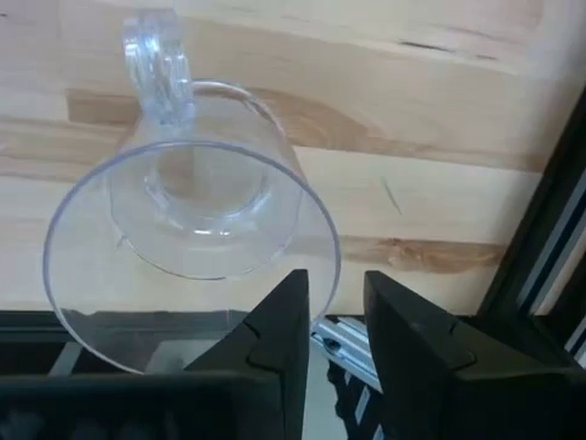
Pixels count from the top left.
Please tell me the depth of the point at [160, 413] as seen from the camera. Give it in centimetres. 3.5
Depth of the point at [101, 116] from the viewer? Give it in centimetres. 16.5
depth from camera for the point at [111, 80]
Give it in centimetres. 15.8
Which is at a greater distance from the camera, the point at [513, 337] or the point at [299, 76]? point at [513, 337]
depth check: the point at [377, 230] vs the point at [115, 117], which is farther point at [377, 230]
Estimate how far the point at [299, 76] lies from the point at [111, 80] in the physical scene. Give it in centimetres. 7.5
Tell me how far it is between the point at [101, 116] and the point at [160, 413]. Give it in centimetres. 15.8
